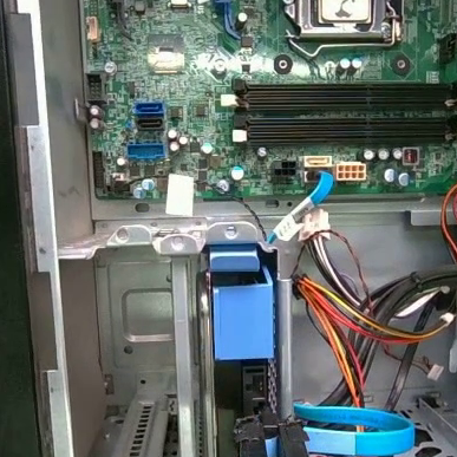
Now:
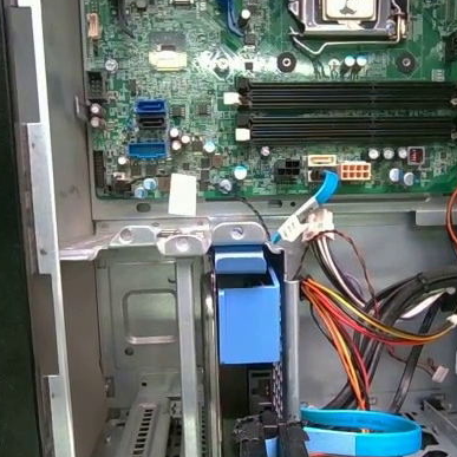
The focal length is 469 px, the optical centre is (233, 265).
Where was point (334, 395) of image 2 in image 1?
[329, 392]
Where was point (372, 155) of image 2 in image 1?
[367, 156]
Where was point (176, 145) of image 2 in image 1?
[174, 146]
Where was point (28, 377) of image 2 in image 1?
[28, 372]
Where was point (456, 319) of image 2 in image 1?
[449, 317]
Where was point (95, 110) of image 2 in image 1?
[94, 112]
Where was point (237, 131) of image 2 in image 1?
[234, 132]
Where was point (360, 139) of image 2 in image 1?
[356, 140]
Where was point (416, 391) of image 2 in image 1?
[411, 389]
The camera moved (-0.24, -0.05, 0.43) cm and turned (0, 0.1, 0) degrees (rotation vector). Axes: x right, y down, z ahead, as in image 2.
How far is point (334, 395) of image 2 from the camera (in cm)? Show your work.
In image 1: (329, 392)
Lens distortion: small
With the camera's turn undone = (329, 392) rotated by (0, -0.1, 0) degrees = (328, 392)
Disparity in x = 328 - 334 = -6 px, too small to triangulate
Depth by eye ≈ 32.4 cm
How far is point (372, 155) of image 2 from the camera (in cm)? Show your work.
In image 1: (367, 156)
Lens distortion: small
With the camera's turn undone = (367, 156) rotated by (0, -0.1, 0) degrees = (366, 156)
Disparity in x = 366 - 372 = -6 px, too small to triangulate
Depth by eye ≈ 29.0 cm
